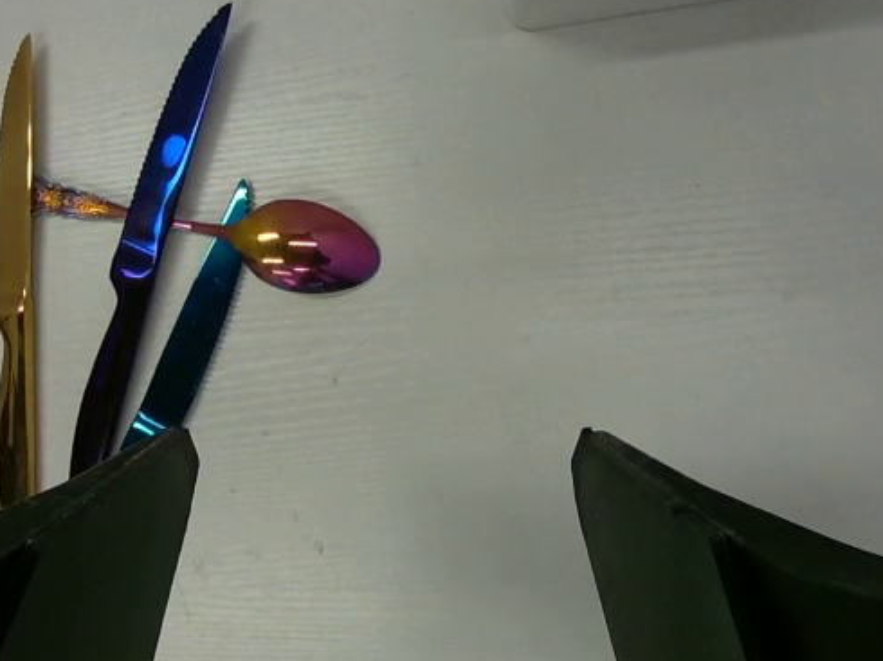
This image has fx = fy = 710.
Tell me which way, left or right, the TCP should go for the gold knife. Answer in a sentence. That's left.
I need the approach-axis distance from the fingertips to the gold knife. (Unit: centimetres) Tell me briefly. 12.3 centimetres forward.
